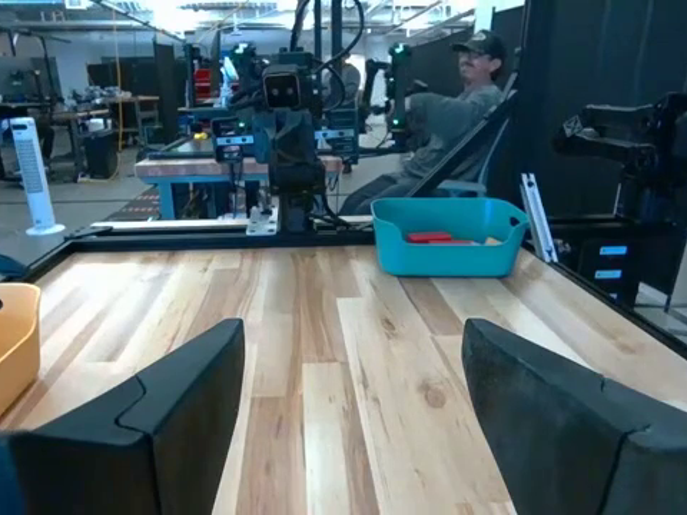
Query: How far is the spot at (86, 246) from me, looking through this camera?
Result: Roughly 0.722 m
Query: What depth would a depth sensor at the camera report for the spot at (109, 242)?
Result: Roughly 0.728 m
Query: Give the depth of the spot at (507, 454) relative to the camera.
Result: Roughly 0.089 m
